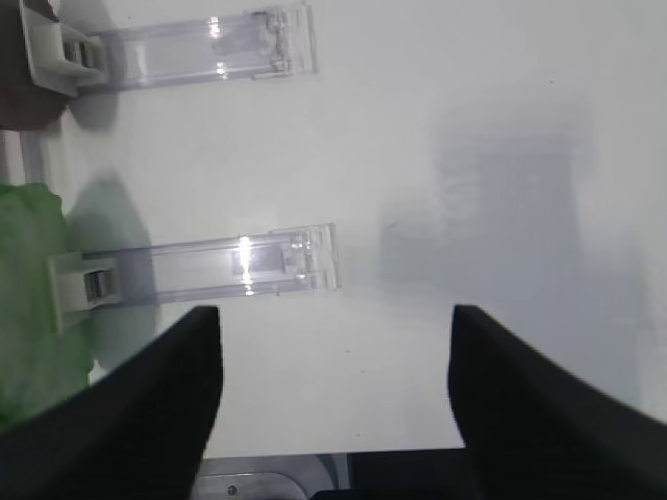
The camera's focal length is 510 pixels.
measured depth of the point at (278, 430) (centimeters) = 30.2
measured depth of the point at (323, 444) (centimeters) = 30.1
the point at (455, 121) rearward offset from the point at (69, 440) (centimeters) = 22.2
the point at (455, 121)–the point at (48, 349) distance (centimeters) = 24.2
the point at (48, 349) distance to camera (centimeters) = 24.8
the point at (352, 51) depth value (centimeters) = 28.8
